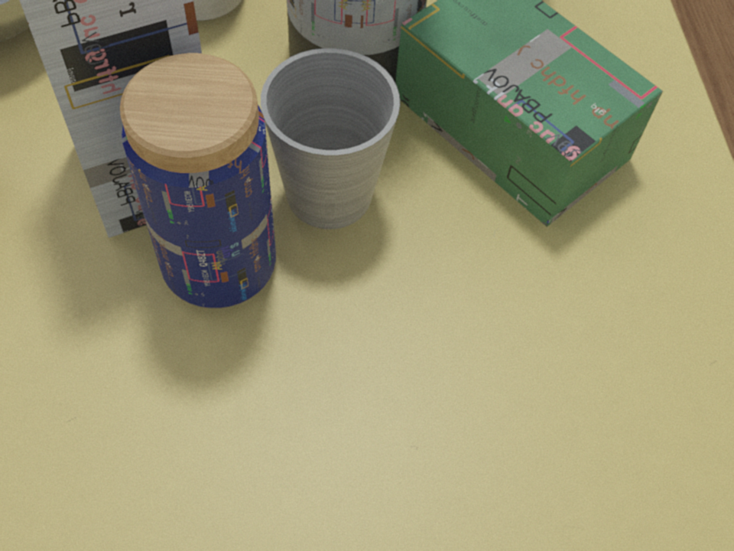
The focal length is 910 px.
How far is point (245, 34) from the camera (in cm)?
61.1
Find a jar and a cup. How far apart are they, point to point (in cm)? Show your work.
Jar: at (202, 177), depth ~ 40.1 cm
Cup: at (329, 119), depth ~ 53.0 cm
Gap in the image plane ~ 7.0 cm
Depth gap = 53.0 - 40.1 = 12.9 cm
Straight-line distance = sqrt(gap in the image plane**2 + depth gap**2) = sqrt(7.0**2 + 12.9**2) = 14.7 cm
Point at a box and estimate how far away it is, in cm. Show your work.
Position in the image: (524, 97)
Edge pixels: (428, 6), (617, 169)
Span in the image = sqrt((617 - 428)**2 + (169 - 6)**2) = 250 px
True span ~ 15.1 cm
Distance = focal length * true span / span in the image = 910 * 15.1 / 250 = 55.0 cm
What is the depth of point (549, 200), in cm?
52.4
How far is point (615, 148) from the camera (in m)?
0.53
